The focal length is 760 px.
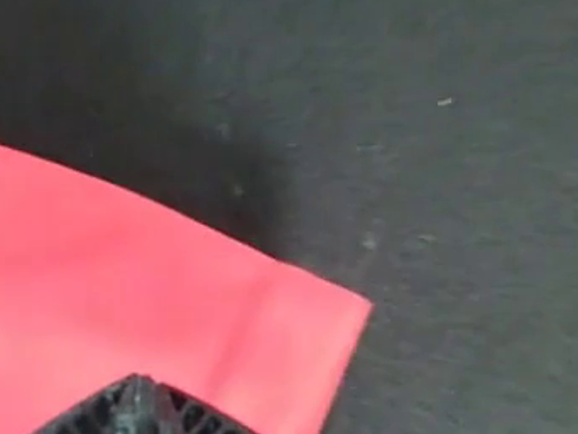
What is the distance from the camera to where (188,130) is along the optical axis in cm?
18.2

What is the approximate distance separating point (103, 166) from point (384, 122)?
68 millimetres

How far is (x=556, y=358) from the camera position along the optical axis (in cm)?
19.0

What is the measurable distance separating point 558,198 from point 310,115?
0.06m

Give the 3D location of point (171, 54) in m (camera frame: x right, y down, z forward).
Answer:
(-0.028, -0.038, 0.183)

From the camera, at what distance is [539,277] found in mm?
191

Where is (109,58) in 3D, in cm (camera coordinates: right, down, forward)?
(-4.2, -3.7, 18.0)

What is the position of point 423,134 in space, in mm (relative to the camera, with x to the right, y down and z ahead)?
(32, -20, 190)

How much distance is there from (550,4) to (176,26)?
0.09 m

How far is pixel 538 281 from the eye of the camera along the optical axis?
0.628 feet

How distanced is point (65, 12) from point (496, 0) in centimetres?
10.3

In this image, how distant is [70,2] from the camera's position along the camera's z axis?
0.18 metres

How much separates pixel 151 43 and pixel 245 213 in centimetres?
4.6

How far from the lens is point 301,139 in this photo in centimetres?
18.6

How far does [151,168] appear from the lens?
18.0 centimetres

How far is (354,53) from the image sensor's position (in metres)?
0.19

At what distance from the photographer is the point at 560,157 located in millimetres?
194
